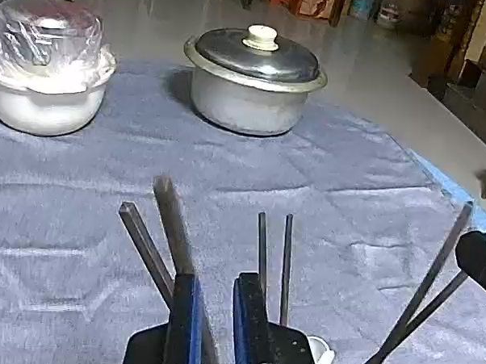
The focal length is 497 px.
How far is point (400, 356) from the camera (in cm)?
41.8
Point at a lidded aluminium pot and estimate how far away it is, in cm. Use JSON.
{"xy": [253, 82], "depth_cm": 66.7}
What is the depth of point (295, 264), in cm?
50.9
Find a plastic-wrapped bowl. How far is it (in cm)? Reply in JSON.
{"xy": [48, 91], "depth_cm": 55.8}
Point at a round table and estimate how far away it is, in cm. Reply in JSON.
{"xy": [8, 252], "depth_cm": 43.3}
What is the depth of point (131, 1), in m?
3.584
